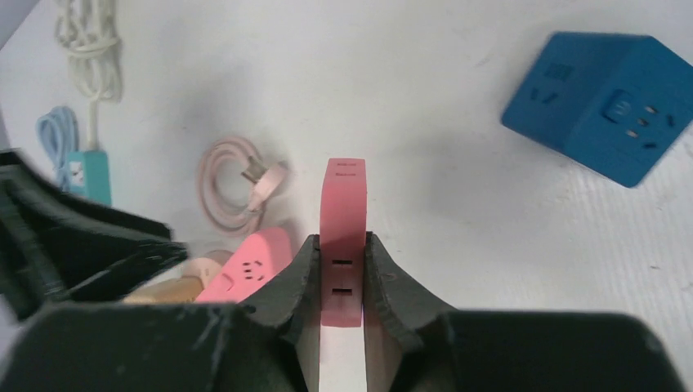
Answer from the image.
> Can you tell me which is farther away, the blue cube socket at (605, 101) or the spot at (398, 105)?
The spot at (398, 105), by depth.
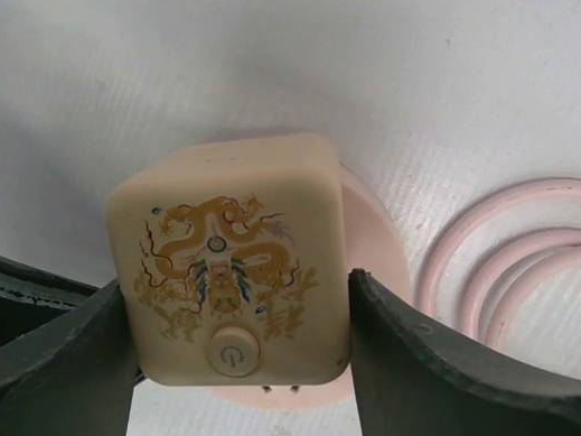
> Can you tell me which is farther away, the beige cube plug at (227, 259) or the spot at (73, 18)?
The spot at (73, 18), by depth.
